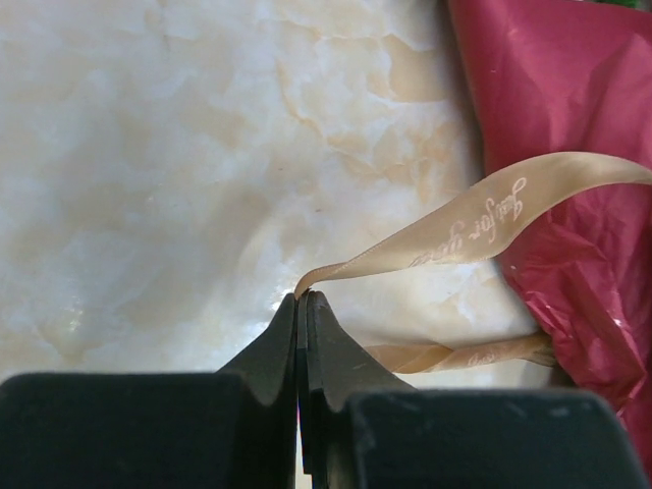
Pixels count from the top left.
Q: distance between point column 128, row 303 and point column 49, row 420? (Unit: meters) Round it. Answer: Around 0.14 m
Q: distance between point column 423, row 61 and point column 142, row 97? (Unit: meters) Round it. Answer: Around 0.13 m
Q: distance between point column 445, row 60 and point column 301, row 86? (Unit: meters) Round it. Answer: Around 0.08 m
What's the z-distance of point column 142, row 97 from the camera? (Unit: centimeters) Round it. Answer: Around 16 cm
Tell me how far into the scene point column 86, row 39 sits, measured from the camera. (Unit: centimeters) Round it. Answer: Around 15 cm
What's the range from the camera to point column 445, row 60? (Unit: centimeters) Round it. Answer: Around 22 cm
